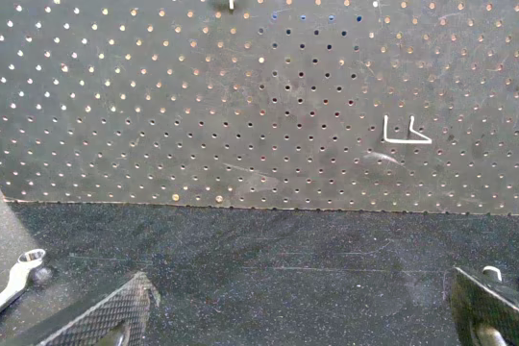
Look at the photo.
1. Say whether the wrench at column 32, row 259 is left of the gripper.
yes
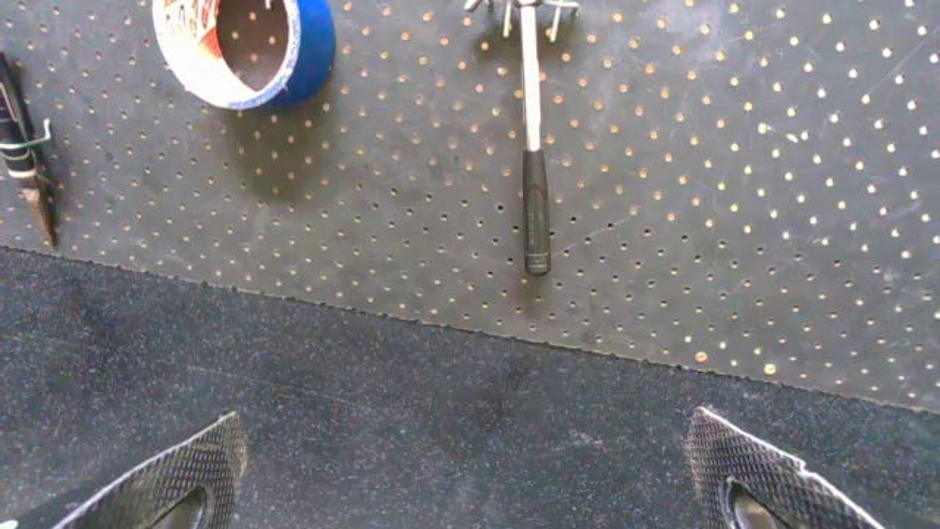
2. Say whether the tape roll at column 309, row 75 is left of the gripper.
yes
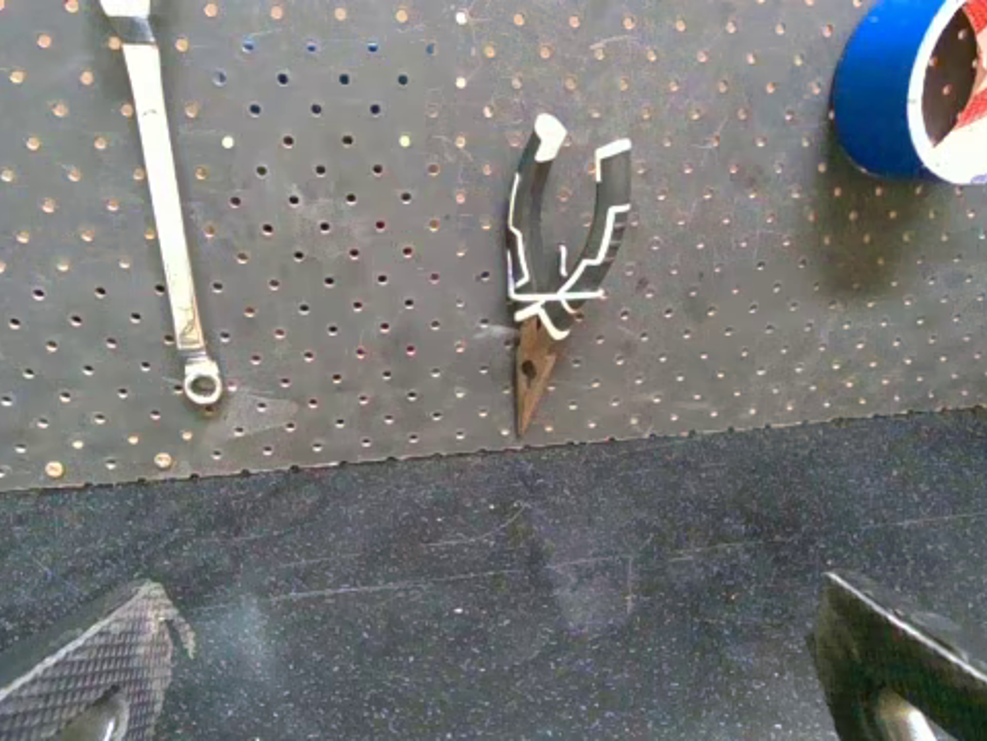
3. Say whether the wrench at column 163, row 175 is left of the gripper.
yes
